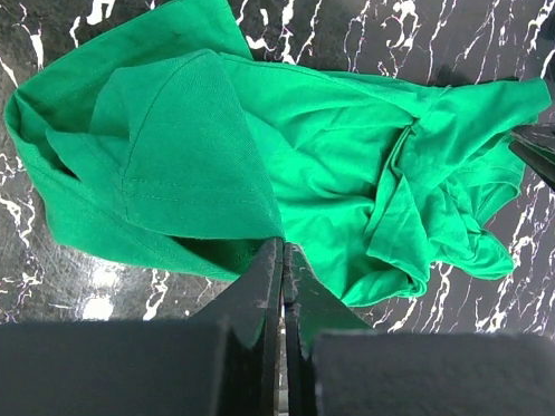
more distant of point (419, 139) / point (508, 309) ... point (508, 309)
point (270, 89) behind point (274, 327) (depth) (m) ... 0.241
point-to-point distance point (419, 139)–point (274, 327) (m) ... 0.358
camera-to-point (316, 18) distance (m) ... 0.341
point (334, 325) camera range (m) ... 0.080
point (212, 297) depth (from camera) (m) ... 0.372
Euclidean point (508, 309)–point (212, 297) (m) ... 0.449
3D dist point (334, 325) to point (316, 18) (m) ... 0.313
